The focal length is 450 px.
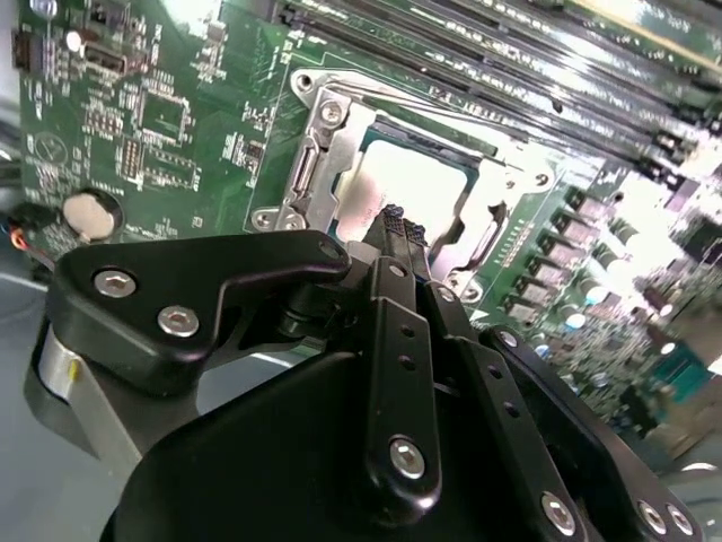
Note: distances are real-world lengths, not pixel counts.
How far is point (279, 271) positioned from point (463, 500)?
0.183ft

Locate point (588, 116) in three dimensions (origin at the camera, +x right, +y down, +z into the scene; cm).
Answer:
(8.0, -5.3, 15.4)

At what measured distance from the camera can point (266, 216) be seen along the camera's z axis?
0.183 m

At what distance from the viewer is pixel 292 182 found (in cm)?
16.8

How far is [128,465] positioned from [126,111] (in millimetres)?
140

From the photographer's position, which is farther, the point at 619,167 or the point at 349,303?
the point at 619,167

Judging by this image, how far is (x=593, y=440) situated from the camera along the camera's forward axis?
92 mm

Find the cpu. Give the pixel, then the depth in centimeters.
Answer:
[413, 182], 16.3 centimeters

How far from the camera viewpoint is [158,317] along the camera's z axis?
7.0 cm

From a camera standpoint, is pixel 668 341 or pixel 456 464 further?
pixel 668 341

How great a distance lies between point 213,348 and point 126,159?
5.18 inches

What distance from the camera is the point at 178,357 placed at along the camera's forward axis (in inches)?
2.62

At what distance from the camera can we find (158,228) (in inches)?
7.35

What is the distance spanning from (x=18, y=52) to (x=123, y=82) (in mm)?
33

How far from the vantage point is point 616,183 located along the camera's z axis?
0.553 ft

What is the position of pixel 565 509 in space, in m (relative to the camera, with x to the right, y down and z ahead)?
(0.031, 0.036, 0.066)

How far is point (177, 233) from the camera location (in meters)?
0.187

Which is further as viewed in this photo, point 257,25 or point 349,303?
point 257,25
